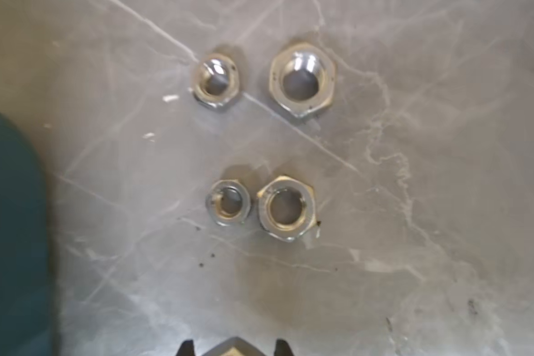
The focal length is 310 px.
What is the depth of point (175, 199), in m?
0.129
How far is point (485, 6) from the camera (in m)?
0.115
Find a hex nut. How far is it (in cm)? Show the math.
Location: (226, 217)
Endpoints: (206, 206), (250, 198)
Apparent size = √((250 - 206)² + (206 - 198)²) = 45 px
True size ≈ 1.8 cm
Distance = focal length × true size / apparent size = 310 × 1.8 / 45 = 12.4 cm
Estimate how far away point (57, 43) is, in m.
0.139
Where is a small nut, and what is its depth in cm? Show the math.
Location: (215, 75)
Endpoints: (199, 102), (233, 62)
Apparent size = √((233 - 199)² + (102 - 62)²) = 52 px
True size ≈ 2.0 cm
Distance = focal length × true size / apparent size = 310 × 2.0 / 52 = 11.9 cm
